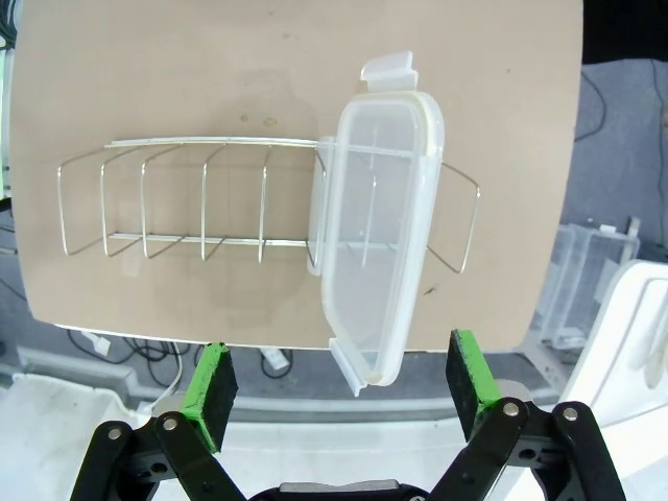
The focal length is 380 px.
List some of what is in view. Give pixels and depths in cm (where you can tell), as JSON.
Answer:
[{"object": "clear snap lid", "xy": [378, 224]}, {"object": "wire rack", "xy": [209, 204]}, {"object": "brown worktop", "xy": [209, 73], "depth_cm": 28.7}]

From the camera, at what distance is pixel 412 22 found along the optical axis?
287 millimetres

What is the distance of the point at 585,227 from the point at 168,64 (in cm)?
166.0

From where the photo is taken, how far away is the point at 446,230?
360 mm

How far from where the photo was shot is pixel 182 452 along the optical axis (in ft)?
0.261

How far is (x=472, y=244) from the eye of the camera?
0.369 m

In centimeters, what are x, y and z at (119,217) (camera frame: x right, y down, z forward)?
(-20.3, -3.9, 32.1)

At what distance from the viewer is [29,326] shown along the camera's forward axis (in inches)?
50.05

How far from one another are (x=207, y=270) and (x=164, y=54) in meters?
0.204

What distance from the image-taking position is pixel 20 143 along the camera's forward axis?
0.918 feet

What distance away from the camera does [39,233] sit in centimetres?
31.4

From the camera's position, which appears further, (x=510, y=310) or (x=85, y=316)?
(x=510, y=310)

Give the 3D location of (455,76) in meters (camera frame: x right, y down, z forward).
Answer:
(0.111, -0.166, 0.308)

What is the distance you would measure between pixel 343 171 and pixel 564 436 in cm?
24.3

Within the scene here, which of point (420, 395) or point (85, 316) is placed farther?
point (420, 395)

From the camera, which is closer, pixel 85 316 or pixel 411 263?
pixel 411 263

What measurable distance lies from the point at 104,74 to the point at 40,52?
9.1 cm

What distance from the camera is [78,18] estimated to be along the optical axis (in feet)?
0.810
